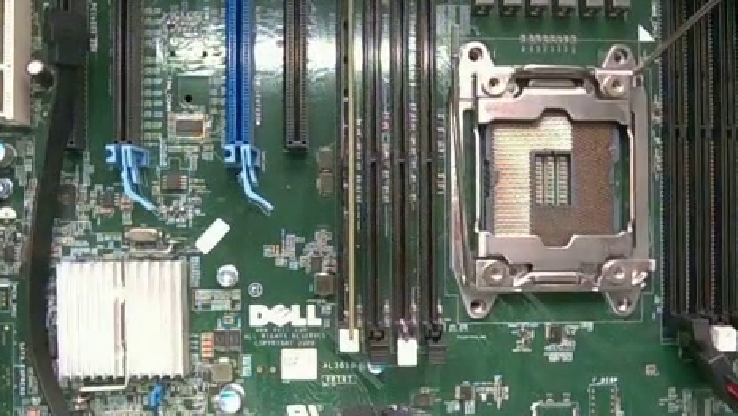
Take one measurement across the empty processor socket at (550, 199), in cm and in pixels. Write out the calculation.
Actual size ≈ 8.5 cm
Edge pixels: (548, 65), (553, 292)
Apparent size = sqrt((553 - 548)^2 + (292 - 65)^2) = 227 px
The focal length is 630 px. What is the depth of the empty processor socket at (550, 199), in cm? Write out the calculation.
Depth = focal length * actual size / apparent size = 630 * 8.5 / 227 = 23.6 cm
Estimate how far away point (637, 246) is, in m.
0.237
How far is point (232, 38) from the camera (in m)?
0.223
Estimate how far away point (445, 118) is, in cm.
23.6
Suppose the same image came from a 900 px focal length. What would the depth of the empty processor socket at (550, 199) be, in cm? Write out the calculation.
Depth = focal length * actual size / apparent size = 900 * 8.5 / 227 = 33.7 cm
